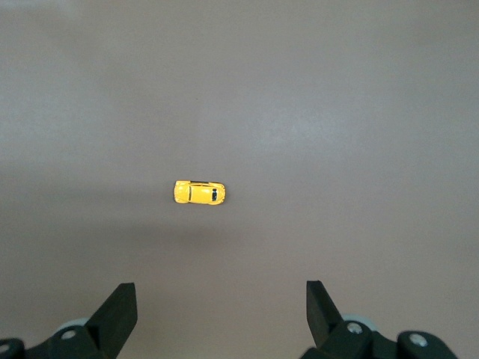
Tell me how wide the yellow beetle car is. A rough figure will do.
approximately 4 cm
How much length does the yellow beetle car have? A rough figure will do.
approximately 10 cm
